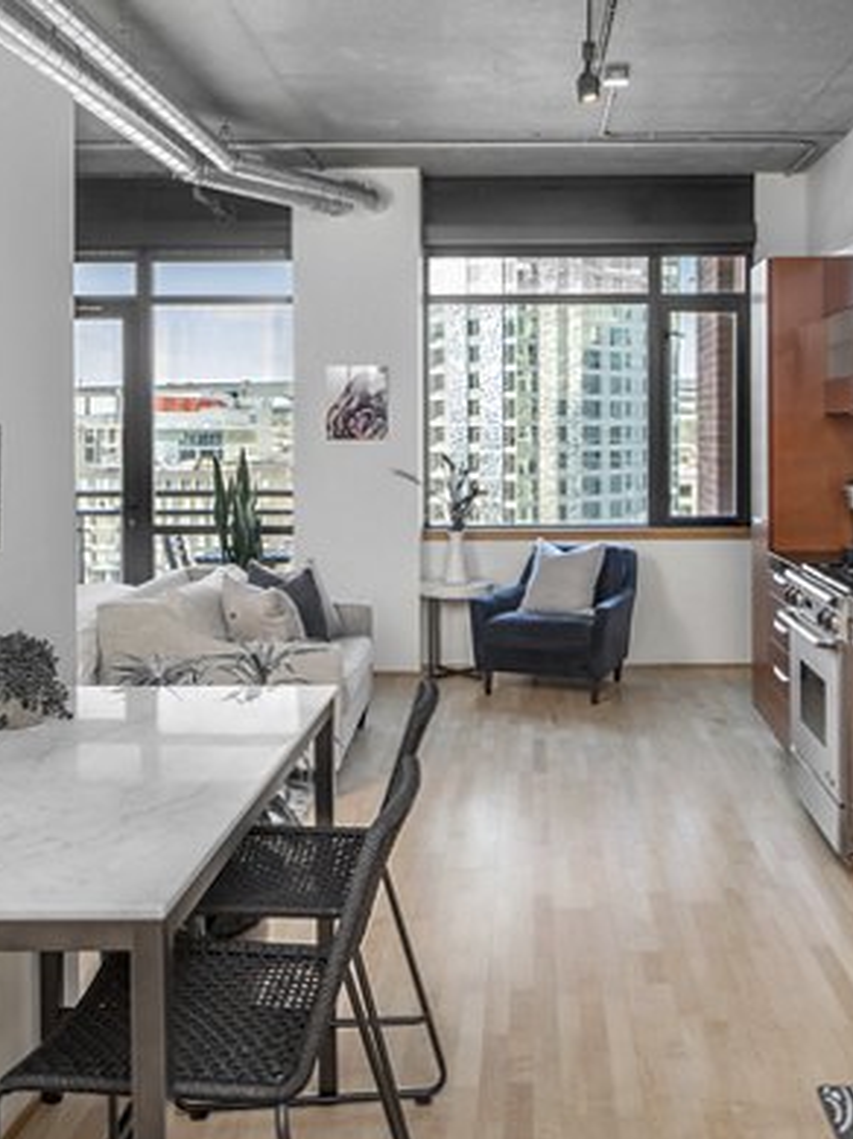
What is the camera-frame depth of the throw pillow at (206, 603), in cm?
632.0
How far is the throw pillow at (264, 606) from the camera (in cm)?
632.0
